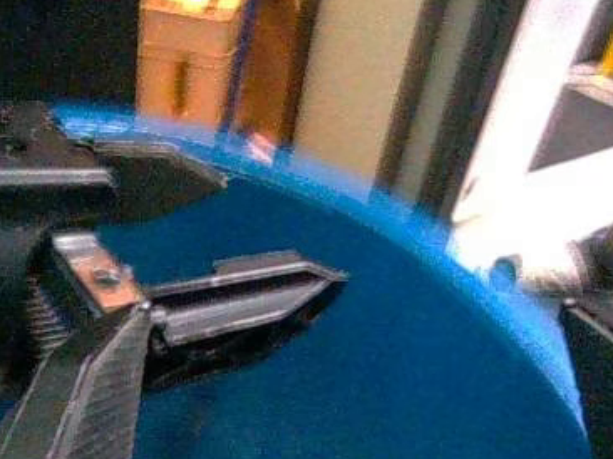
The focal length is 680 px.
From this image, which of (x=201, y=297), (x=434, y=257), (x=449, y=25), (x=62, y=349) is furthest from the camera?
(x=449, y=25)

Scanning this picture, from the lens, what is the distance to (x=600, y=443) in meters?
0.098

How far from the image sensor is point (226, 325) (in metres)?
0.146

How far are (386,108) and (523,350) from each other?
0.847 m

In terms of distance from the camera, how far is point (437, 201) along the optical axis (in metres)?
1.122

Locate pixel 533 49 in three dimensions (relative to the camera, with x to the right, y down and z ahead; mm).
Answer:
(349, -278, 1056)

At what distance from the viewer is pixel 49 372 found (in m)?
0.085

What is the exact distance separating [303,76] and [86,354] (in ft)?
3.693

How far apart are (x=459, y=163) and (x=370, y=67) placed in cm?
20.9

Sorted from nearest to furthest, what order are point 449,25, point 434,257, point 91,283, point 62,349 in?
point 62,349 < point 91,283 < point 434,257 < point 449,25

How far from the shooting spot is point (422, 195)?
1.133 m

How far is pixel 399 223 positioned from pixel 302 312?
0.283 feet

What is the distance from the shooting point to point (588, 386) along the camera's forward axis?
101mm

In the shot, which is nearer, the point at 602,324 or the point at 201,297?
the point at 602,324

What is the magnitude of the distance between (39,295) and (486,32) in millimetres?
956

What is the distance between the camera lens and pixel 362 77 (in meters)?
1.057

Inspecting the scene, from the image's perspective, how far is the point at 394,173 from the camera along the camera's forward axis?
1036 millimetres

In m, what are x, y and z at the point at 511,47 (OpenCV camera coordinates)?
(0.304, -0.270, 1.016)

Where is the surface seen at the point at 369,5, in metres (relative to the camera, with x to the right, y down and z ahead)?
(0.094, -0.336, 1.021)

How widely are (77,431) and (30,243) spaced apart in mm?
61

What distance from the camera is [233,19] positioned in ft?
3.899

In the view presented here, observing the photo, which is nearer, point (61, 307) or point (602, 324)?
point (602, 324)

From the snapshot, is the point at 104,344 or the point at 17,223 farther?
the point at 17,223
